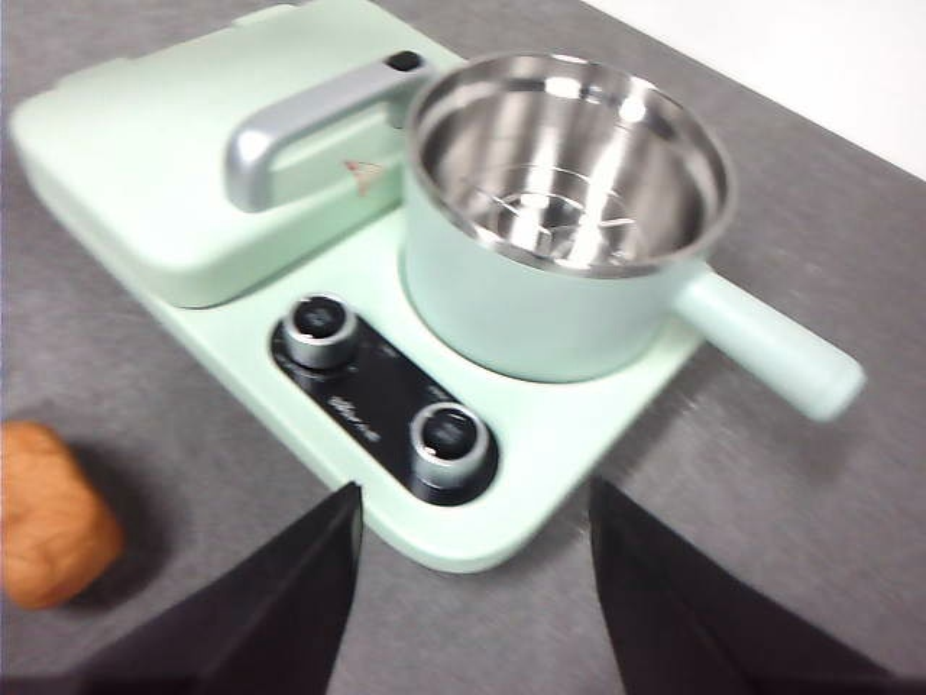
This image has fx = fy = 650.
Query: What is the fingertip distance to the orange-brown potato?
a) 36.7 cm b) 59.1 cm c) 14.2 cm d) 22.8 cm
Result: d
